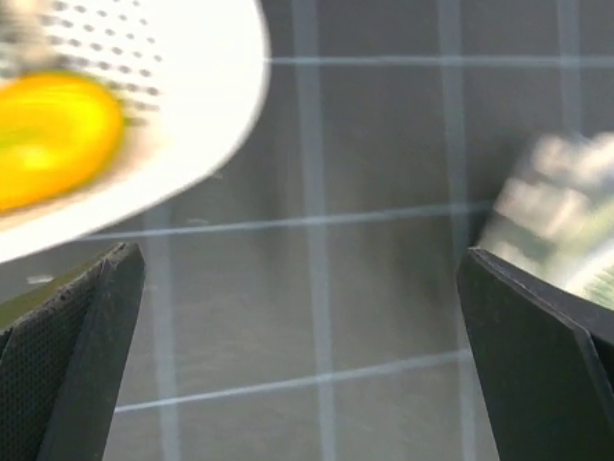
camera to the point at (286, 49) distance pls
The depth is 35.6cm.
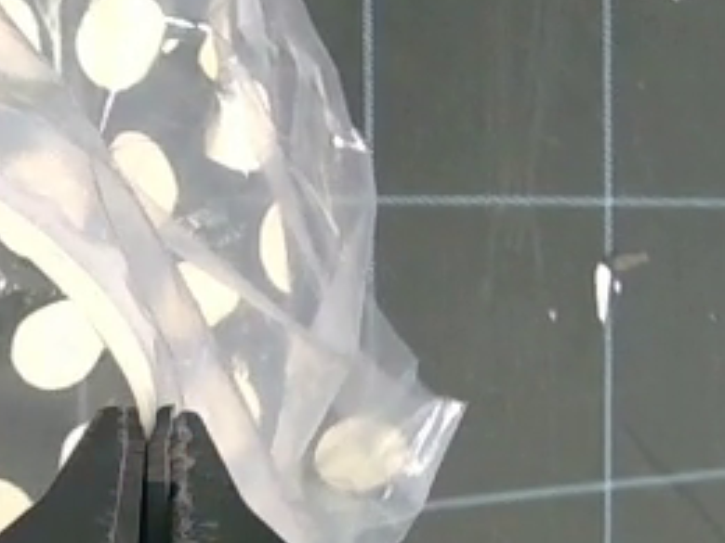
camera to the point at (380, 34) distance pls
The depth is 38.7cm.
